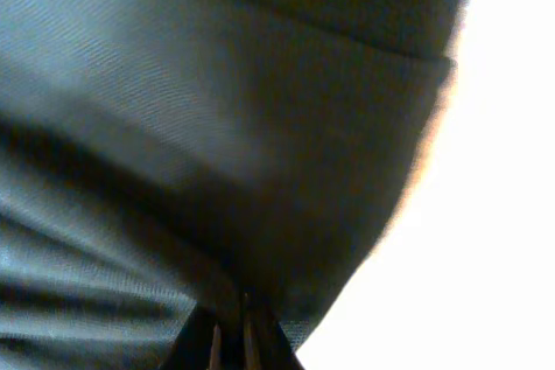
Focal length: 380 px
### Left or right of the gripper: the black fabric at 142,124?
left

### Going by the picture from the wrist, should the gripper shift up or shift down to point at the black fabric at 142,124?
up

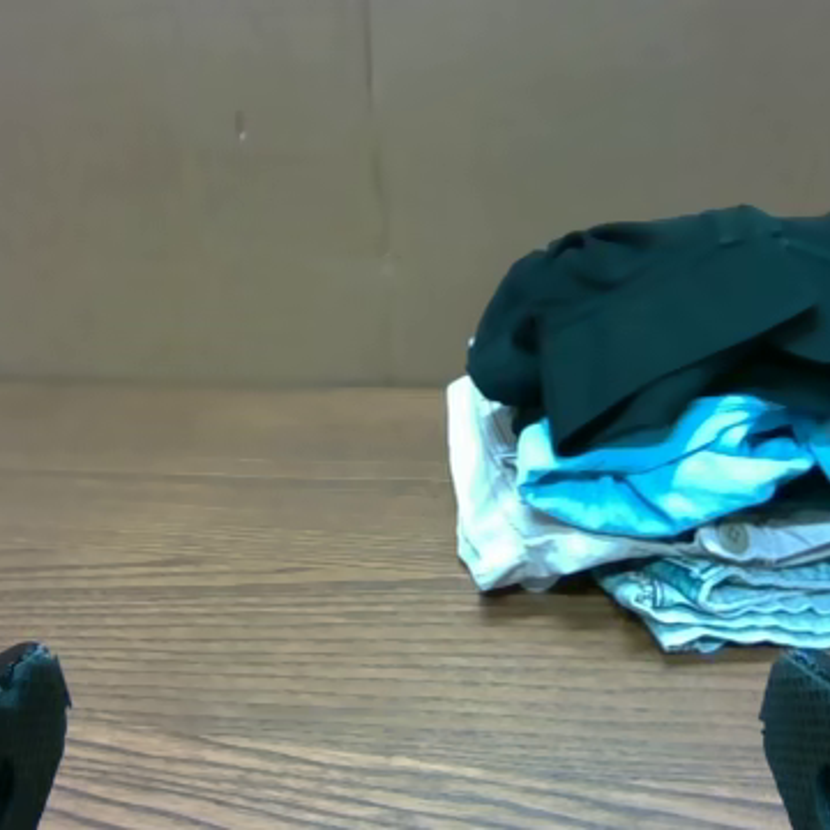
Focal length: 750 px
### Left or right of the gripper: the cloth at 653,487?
right

